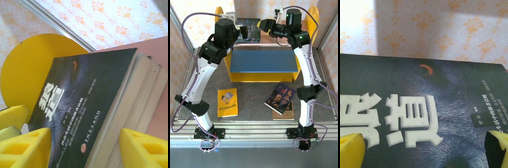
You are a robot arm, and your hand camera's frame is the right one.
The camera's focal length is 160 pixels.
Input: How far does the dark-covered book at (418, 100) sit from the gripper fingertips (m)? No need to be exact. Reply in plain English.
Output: Right now, the dark-covered book at (418, 100) is 0.06 m from the gripper tips.
